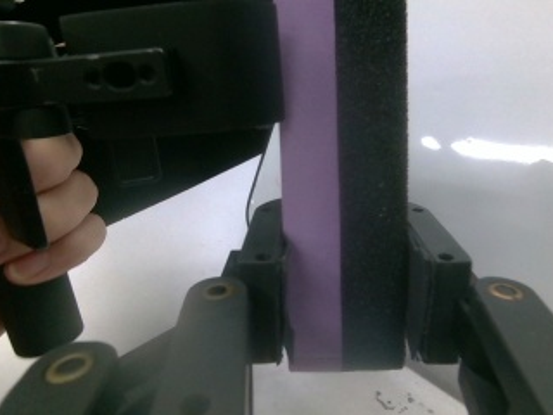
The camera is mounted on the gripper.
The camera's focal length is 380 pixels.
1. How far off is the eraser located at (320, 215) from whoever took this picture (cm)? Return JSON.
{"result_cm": 7.0}
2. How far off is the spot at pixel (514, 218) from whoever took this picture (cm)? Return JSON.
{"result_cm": 15.9}
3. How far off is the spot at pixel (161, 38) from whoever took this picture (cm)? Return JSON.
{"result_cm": 7.1}
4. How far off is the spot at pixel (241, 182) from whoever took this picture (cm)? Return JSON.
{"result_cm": 48.2}
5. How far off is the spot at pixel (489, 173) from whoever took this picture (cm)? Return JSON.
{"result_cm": 17.1}
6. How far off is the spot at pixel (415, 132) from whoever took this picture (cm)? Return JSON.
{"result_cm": 20.7}
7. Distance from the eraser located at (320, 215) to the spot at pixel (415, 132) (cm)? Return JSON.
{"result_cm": 16.0}
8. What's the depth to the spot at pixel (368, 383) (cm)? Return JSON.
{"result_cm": 19.6}
